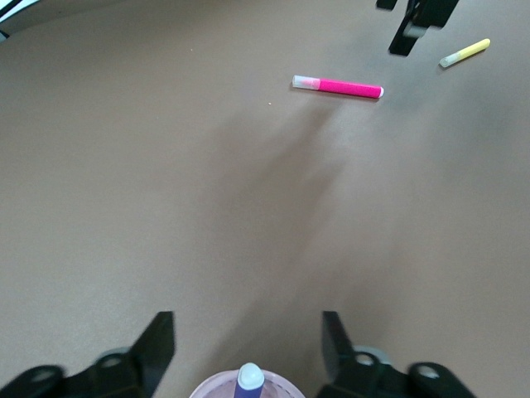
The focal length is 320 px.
If the gripper moves 0.8 cm in the direction it points, is it still short of the purple pen at (251, 377), or not?
A: Yes B: No
A
vertical distance from gripper axis to the purple pen at (251, 377) (gripper frame)?
A: up: 4 cm B: down: 4 cm
B
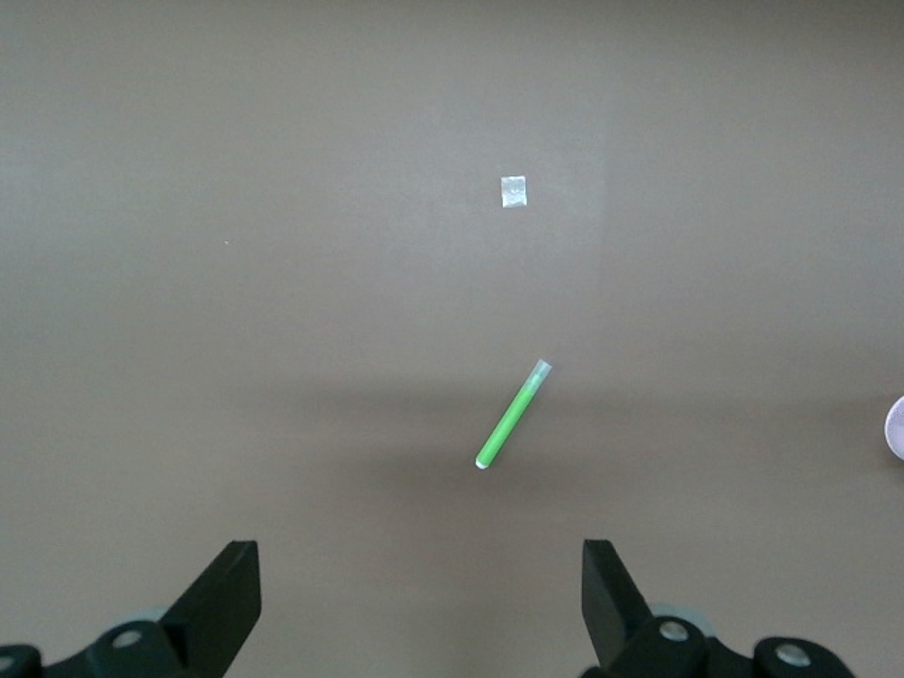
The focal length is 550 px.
If the gripper moves 20 cm in the direction it points, is it still short of the green pen at (497, 438), or not?
A: Yes B: No
A
